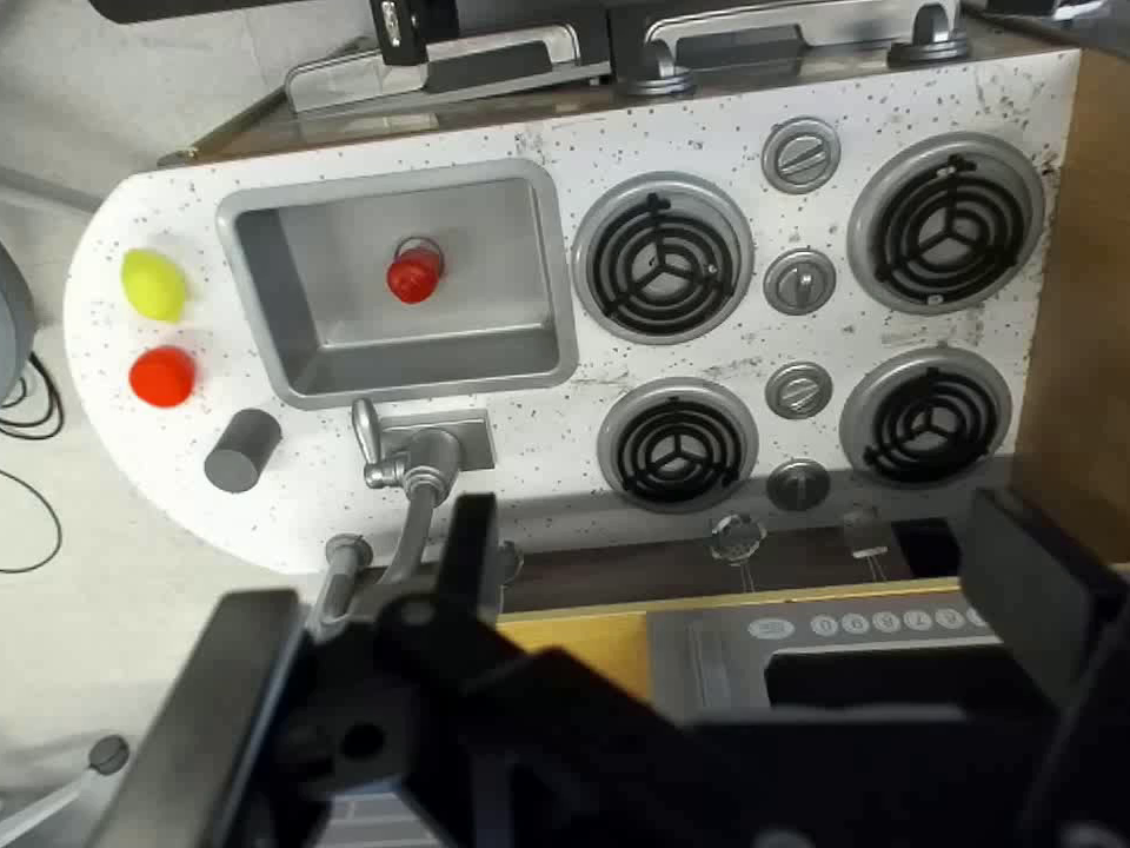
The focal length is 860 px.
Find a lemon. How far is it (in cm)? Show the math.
Location: (154, 284)
Endpoints: (154, 250), (154, 319)
Span in pixels = 319 - 250 = 69 px
True span ≈ 5.0 cm
Distance = focal length × true span / span in pixels = 860 × 5.0 / 69 = 62.3 cm
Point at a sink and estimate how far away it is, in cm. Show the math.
Location: (553, 284)
Endpoints: (244, 306), (567, 268)
Span in pixels = √((567 - 244)² + (306 - 268)²) = 325 px
True span ≈ 24.9 cm
Distance = focal length × true span / span in pixels = 860 × 24.9 / 325 = 65.9 cm
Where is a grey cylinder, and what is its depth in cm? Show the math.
Location: (241, 450)
Endpoints: (220, 488), (267, 413)
Span in pixels = √((267 - 220)² + (488 - 413)²) = 89 px
True span ≈ 7.2 cm
Distance = focal length × true span / span in pixels = 860 × 7.2 / 89 = 69.6 cm
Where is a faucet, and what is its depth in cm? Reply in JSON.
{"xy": [430, 465], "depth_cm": 65.8}
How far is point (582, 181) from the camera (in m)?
0.60
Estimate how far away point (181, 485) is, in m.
0.74
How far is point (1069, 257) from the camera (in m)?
0.60
